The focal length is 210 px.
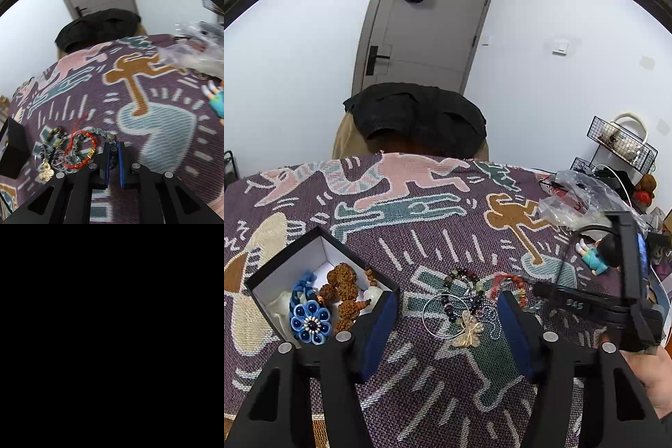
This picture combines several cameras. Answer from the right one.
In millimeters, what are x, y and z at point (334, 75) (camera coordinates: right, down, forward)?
(-779, -1060, 1052)

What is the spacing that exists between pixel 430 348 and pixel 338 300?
10.6 centimetres

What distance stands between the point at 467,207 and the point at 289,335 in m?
0.34

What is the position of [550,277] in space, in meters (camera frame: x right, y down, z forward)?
(0.162, 0.081, 0.298)

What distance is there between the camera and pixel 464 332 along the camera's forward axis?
201 millimetres

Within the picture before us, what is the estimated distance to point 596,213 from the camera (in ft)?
1.19

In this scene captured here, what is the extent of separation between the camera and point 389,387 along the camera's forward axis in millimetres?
144

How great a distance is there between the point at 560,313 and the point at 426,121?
0.64 metres

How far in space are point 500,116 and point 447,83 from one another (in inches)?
23.29

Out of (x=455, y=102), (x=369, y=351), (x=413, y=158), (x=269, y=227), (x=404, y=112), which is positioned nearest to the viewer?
(x=369, y=351)

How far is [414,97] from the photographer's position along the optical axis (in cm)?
59.4

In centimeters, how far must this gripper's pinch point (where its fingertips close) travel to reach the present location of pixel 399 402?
12.1

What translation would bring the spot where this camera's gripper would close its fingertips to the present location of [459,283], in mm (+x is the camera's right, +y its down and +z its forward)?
(16, 29, 130)

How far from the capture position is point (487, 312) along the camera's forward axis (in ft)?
0.76

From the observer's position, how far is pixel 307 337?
133 mm

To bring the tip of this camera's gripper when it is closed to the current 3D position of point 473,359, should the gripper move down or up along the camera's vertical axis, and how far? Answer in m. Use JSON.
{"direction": "down", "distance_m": 0.093}

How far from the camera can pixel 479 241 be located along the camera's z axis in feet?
1.06

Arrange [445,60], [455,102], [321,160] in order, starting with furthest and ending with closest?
[321,160] → [445,60] → [455,102]

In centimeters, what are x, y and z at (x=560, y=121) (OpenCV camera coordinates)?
(55.8, -52.7, 87.0)

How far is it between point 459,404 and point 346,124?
68.8 centimetres

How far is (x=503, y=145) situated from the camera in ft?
4.19

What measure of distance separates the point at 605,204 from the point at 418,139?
57.0cm

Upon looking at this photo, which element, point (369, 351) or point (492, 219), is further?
point (492, 219)

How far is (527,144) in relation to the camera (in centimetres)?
110.2

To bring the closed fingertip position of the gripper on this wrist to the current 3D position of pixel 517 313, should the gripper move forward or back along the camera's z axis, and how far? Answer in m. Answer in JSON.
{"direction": "back", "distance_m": 0.038}

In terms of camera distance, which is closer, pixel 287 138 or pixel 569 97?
pixel 569 97

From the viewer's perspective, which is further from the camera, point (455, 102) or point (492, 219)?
point (455, 102)
